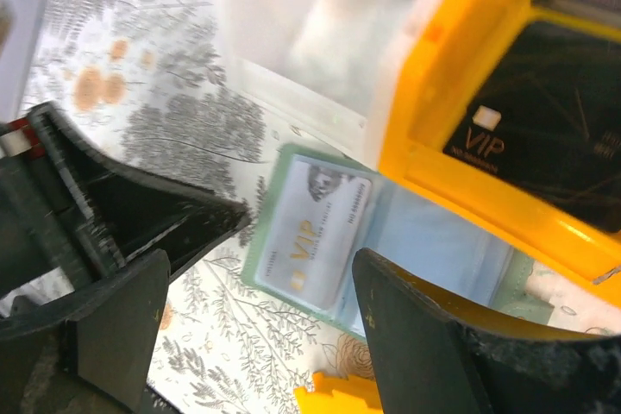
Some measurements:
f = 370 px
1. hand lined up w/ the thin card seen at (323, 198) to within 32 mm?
nope
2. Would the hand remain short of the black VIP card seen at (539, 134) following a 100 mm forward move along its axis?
nope
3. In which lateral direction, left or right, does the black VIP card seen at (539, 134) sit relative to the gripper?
right
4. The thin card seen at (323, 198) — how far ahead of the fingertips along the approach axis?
80 mm
